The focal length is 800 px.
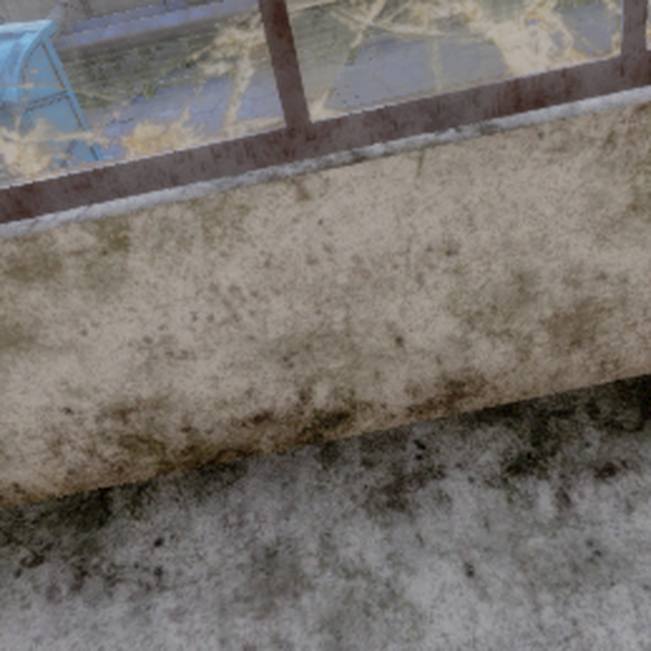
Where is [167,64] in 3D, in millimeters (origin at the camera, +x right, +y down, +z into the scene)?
(-3802, -6324, 19269)

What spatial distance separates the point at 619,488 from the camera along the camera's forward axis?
6.27 ft

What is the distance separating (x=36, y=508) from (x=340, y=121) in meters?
1.34

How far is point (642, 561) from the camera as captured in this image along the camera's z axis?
1755mm

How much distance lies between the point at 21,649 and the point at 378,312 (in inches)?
44.7

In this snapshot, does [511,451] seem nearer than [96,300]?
No

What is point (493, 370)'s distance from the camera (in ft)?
6.93

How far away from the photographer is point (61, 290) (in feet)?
5.98

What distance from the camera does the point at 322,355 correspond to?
2.02 meters

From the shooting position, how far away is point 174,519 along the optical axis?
209 cm

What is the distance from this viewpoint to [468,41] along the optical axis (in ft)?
55.6

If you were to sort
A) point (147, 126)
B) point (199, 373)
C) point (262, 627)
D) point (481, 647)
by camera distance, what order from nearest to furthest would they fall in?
point (481, 647) → point (262, 627) → point (199, 373) → point (147, 126)

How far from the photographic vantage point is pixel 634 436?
2.02 metres

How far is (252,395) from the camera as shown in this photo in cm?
208

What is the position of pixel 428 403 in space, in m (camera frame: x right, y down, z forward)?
(0.28, 0.21, 2.16)

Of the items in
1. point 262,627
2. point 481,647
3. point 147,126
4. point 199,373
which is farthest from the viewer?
point 147,126

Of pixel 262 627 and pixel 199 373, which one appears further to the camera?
pixel 199 373

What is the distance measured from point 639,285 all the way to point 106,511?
1.49m

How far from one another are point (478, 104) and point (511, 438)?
2.88ft

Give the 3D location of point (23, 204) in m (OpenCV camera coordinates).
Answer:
(-0.64, -0.26, 1.72)

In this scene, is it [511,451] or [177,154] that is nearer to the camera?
[177,154]

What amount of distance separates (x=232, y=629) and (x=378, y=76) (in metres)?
15.7

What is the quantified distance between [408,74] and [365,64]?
1270 millimetres
